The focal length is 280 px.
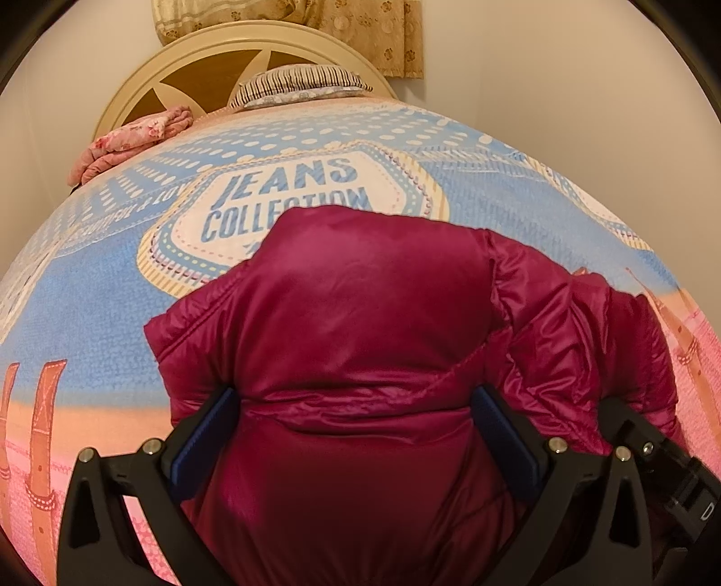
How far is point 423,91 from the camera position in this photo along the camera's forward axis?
1.317 meters

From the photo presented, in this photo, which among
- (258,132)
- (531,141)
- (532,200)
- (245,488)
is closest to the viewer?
(245,488)

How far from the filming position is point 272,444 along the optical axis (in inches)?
4.18

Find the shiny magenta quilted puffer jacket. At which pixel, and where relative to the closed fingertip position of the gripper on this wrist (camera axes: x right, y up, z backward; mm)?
(370, 316), offset (8, 31, 17)

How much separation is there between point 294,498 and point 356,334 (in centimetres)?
7.6

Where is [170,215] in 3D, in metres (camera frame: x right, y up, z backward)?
(-0.259, 0.132, -0.314)

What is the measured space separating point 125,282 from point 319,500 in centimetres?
29.7

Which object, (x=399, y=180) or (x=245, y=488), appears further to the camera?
(x=399, y=180)

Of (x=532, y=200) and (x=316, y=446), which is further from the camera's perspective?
(x=532, y=200)

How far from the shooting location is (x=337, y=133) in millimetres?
508

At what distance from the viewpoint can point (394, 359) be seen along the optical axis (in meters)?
0.113

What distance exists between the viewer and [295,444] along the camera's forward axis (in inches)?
4.18

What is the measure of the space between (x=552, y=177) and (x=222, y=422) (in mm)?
639

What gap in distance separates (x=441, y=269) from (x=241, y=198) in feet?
0.997

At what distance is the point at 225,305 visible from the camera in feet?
0.363

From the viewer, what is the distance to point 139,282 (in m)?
0.229

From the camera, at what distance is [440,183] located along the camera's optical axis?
332mm

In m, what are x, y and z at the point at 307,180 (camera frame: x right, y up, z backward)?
(-0.062, 0.173, -0.343)
